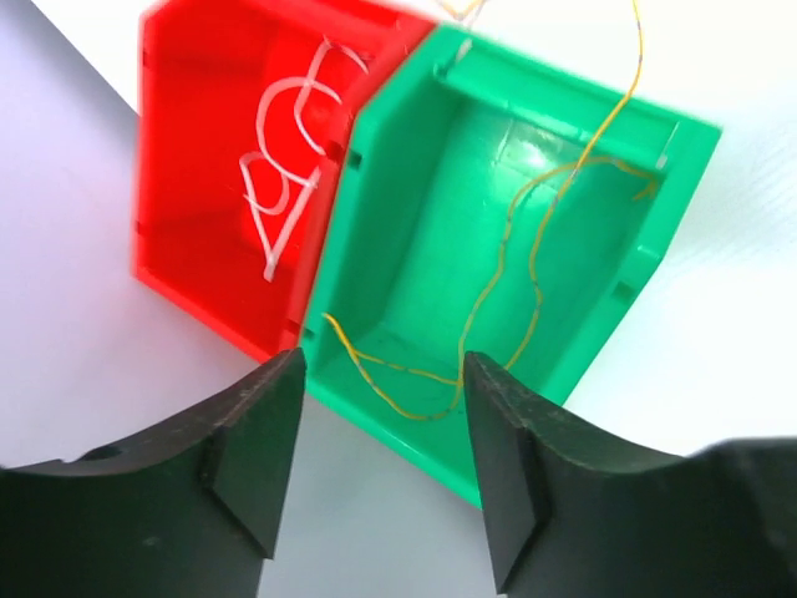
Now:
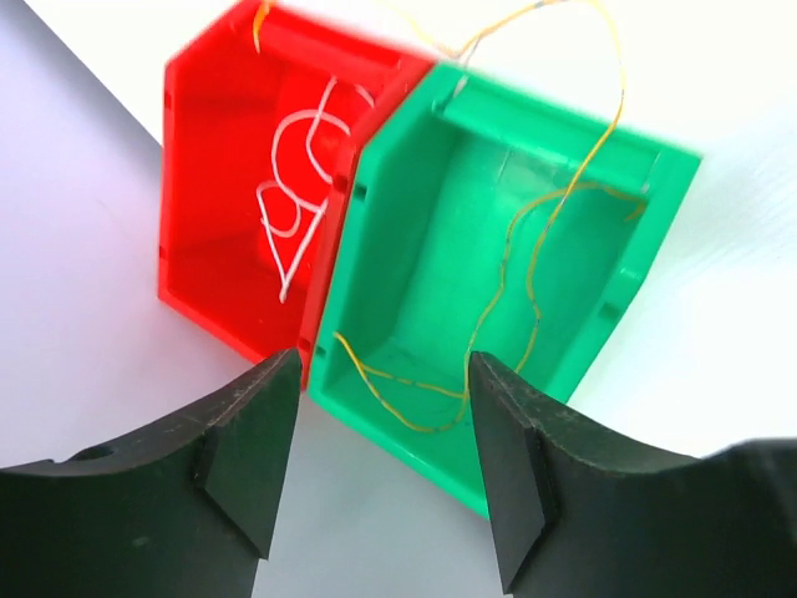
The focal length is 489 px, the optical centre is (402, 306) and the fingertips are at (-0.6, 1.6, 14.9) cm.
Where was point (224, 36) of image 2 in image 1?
out of view
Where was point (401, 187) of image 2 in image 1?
[398, 158]
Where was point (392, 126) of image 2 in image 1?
[391, 90]
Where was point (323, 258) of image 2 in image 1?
[312, 235]
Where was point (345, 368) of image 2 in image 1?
[335, 351]
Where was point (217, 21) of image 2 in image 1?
out of view
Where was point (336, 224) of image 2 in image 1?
[327, 198]
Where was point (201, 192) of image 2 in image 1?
[180, 162]
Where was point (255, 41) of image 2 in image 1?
out of view
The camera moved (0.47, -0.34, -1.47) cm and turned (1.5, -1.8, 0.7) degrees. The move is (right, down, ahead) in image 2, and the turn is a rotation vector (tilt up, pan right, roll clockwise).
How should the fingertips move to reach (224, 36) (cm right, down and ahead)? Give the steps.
In image 1: out of view, so can't triangulate
Estimated depth: about 24.9 cm
Right of the camera: about -9.2 cm
Down from the camera: about -13.9 cm
Offset = (right, down, depth) - fingertips = (-9.2, -13.9, 24.9) - (-0.6, 1.6, 14.9) = (-8.6, -15.5, 10.0) cm
Would the fingertips close on that exact spot? no
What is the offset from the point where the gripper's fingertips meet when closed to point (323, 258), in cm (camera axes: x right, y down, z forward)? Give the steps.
In image 1: (312, 235)
Lens distortion: small
Corrected for the turn = (312, 235) rotated by (-1.5, 1.8, -0.7) degrees = (327, 249)
Shift in y = 249 - 258 = -9 px, too small to triangulate
Estimated depth: about 23.1 cm
Right of the camera = (x - centre x) * depth / focal length = (323 - 402) * 23.1 / 489 = -3.7 cm
Down from the camera = (y - centre y) * depth / focal length = (258 - 306) * 23.1 / 489 = -2.3 cm
Offset = (right, down, depth) - fingertips = (-3.7, -2.3, 23.1) - (-0.6, 1.6, 14.9) = (-3.1, -3.9, 8.2) cm
Would the fingertips close on that exact spot? no
